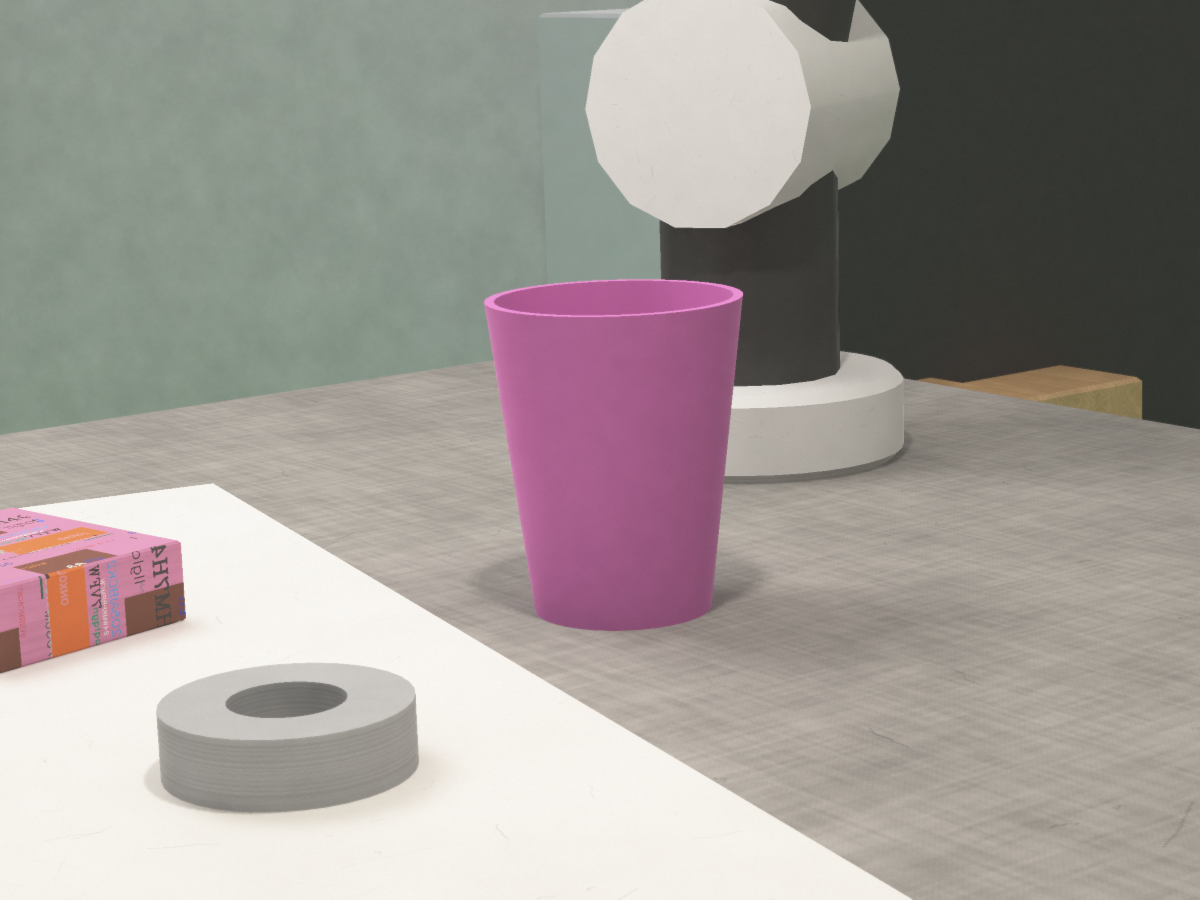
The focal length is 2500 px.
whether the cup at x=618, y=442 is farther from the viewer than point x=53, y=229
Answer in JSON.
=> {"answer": false}
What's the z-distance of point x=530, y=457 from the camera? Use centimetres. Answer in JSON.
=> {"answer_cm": 77.6}
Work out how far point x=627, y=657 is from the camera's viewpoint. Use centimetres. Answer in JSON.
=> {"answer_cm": 75.2}
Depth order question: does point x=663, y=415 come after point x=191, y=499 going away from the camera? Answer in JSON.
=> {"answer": false}
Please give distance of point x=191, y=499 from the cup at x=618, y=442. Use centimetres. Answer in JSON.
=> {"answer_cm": 28.1}
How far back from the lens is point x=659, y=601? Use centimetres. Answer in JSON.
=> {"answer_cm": 78.0}
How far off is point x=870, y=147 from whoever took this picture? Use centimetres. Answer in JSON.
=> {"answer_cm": 102.5}
